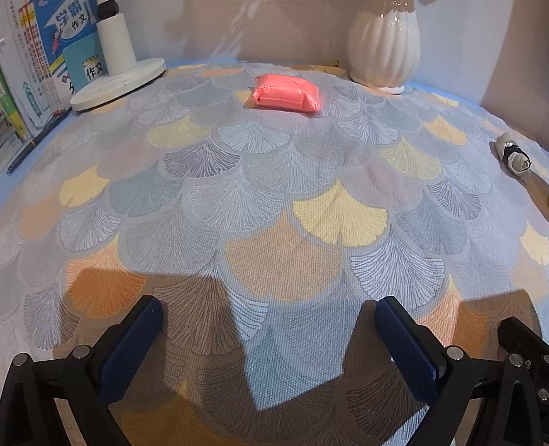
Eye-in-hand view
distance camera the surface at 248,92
8.9 inches.

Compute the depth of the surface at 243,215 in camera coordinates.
5.5 inches.

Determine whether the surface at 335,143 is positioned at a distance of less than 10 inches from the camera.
Yep.

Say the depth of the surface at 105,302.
4.1 inches.

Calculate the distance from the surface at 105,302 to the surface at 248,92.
8.6 inches.

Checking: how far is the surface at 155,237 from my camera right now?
5.1 inches.

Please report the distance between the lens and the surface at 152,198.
5.8 inches.

